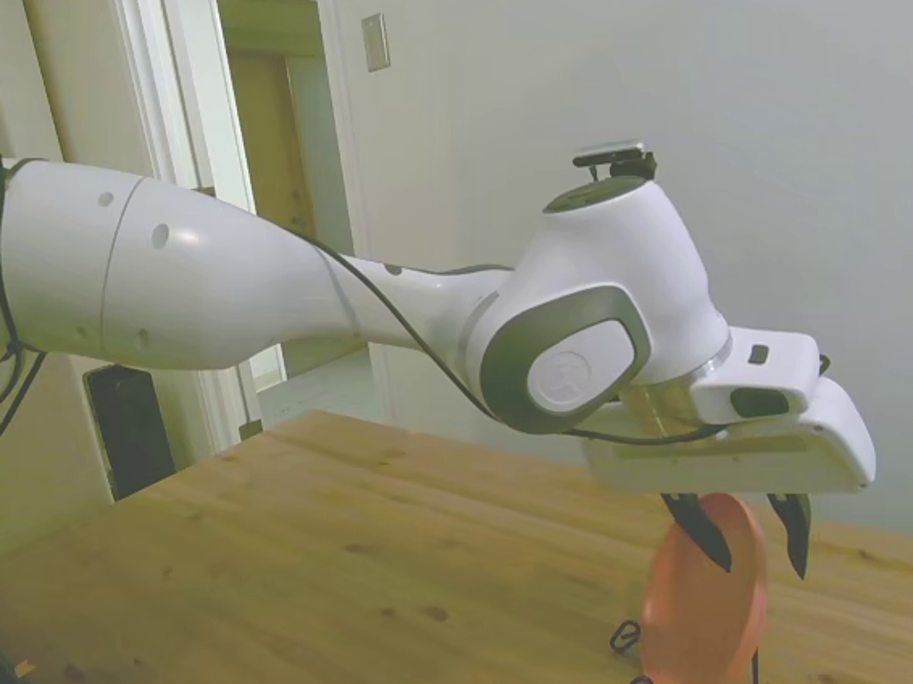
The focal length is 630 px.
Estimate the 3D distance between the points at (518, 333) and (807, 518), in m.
0.280
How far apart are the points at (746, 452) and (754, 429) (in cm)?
2.3
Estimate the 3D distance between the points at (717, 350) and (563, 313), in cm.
11.8
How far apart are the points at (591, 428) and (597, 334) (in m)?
0.155
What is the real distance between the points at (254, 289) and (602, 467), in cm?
33.1
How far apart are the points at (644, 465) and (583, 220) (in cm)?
22.1
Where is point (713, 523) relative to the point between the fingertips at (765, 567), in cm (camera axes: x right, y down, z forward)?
-3.7, -3.2, 1.1
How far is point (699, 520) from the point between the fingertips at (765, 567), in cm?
6.8
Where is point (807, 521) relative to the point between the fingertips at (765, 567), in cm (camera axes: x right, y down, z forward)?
0.4, -5.1, -4.8
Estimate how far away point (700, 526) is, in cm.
51.5
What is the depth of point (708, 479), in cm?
47.4
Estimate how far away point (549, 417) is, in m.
0.389
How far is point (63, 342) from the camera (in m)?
0.342
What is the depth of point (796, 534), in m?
0.469
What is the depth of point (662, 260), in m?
0.390
